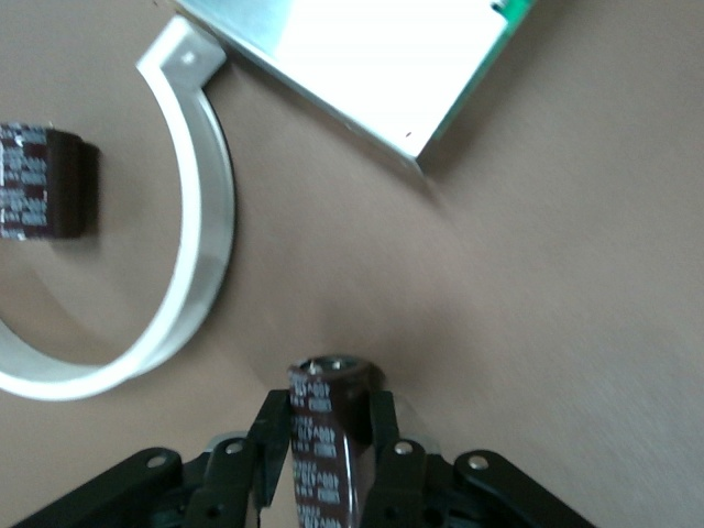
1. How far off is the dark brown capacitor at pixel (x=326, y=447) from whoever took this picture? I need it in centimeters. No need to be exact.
Approx. 14 centimeters
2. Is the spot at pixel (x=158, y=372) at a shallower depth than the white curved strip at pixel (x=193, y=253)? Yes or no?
No
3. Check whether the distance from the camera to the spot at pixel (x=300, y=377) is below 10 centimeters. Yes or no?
No
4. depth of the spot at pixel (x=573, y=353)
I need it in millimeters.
Approx. 149 millimeters
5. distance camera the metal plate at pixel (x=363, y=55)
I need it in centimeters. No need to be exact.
Approx. 12 centimeters
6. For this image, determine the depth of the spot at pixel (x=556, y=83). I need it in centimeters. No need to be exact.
Approx. 14 centimeters
